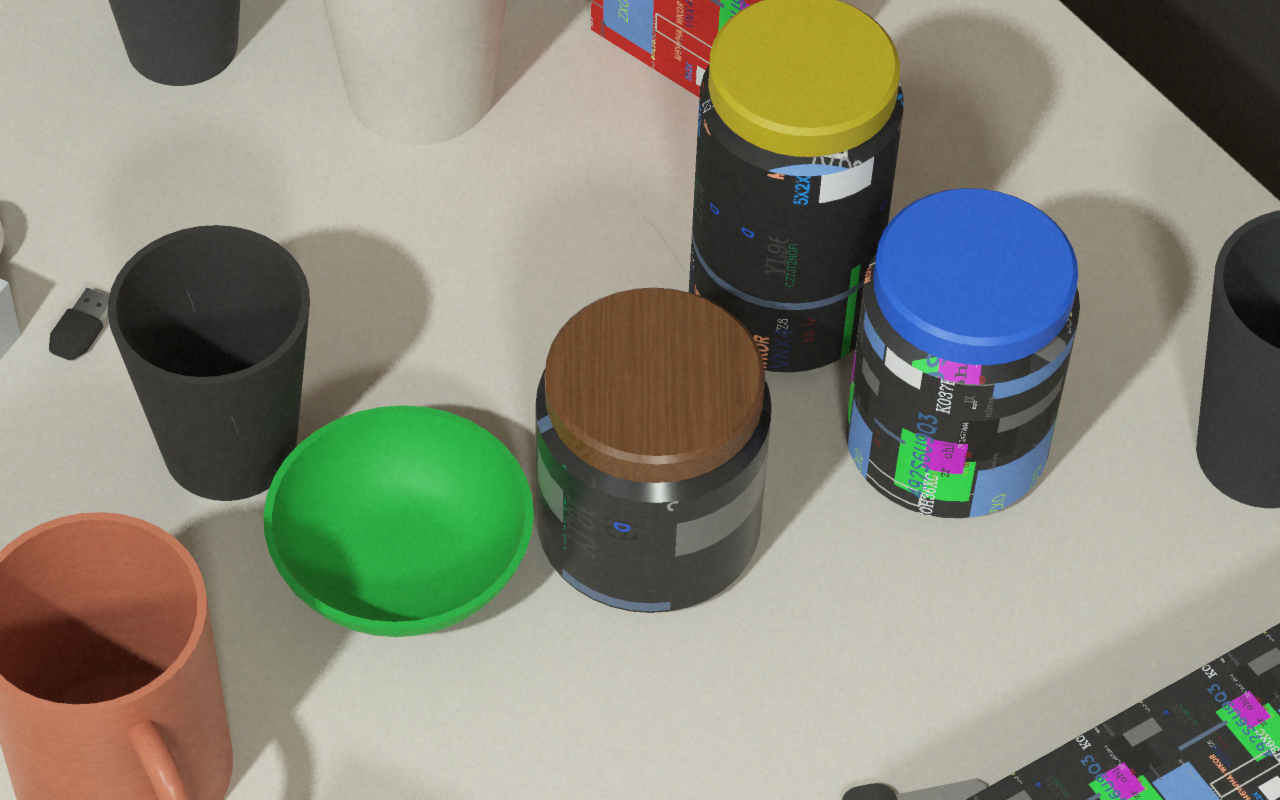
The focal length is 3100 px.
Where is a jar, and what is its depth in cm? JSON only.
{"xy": [962, 352], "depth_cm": 106.3}
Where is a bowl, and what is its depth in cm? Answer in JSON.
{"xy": [398, 520], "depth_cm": 113.5}
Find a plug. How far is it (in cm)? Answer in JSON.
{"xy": [79, 325], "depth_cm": 118.1}
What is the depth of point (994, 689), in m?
1.10
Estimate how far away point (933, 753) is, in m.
1.09
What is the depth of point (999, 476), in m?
1.12
